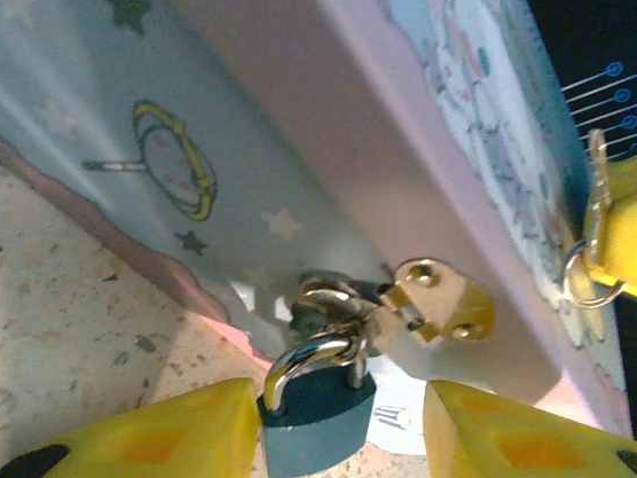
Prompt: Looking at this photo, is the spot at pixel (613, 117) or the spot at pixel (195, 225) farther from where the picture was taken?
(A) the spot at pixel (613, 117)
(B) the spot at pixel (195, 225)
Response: A

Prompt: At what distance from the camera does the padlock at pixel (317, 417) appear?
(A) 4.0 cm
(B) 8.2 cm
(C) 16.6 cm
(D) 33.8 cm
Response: B

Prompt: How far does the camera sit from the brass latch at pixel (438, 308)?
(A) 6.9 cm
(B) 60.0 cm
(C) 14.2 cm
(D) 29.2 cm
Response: A

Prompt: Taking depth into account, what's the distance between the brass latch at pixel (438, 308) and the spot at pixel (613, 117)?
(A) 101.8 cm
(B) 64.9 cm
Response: B

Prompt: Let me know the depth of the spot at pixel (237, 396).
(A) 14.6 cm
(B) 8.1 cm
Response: B

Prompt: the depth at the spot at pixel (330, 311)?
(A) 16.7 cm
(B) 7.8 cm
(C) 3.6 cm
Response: B

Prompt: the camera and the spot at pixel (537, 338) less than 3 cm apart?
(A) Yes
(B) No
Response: B

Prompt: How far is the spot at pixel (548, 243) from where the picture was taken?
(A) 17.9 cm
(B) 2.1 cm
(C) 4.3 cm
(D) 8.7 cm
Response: D

